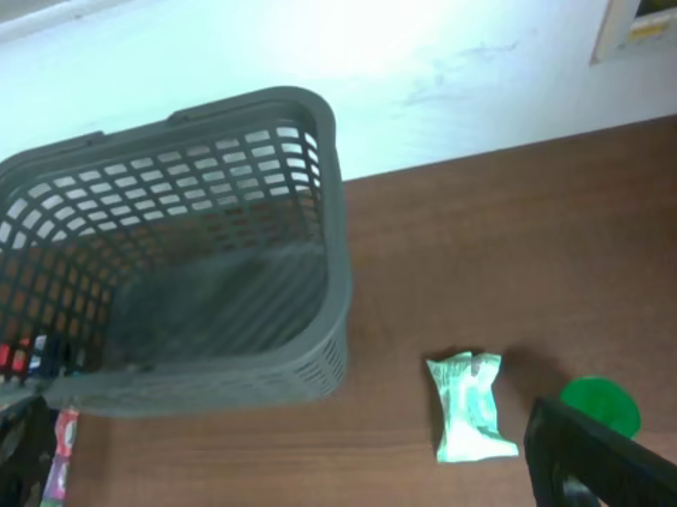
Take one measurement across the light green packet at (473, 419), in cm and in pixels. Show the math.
Real span ≈ 11.6 cm
Opposite edges: (465, 352), (478, 460)
Span in the image = sqrt((478 - 465)^2 + (460 - 352)^2) = 109 px
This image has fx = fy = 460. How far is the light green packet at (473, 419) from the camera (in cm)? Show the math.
Depth = focal length * real span / span in the image = 460 * 11.6 / 109 = 49.0 cm
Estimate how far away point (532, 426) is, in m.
0.087
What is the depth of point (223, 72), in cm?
56.9
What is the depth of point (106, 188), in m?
0.584
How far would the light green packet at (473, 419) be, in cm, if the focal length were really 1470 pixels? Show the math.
Depth = focal length * real span / span in the image = 1470 * 11.6 / 109 = 156.4 cm
